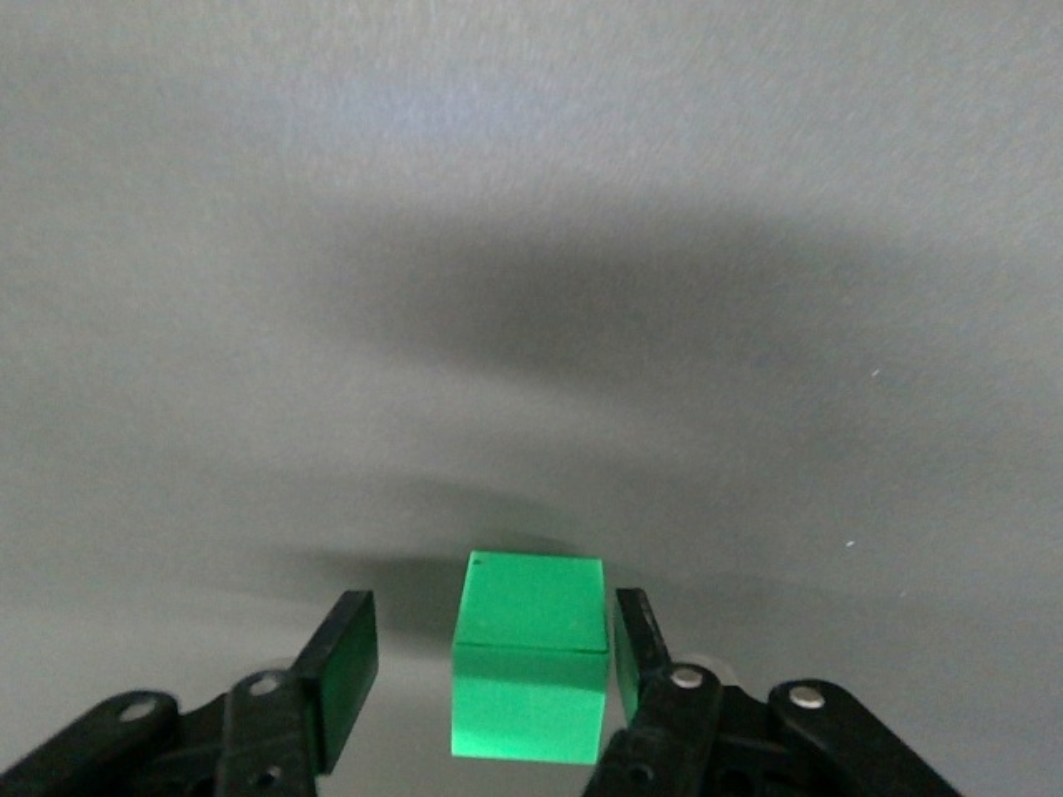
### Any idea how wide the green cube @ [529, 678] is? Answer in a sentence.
The breadth of the green cube @ [529, 678] is about 3.3 cm.

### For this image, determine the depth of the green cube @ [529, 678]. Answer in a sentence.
Measured from the camera, the green cube @ [529, 678] is 13.5 cm away.

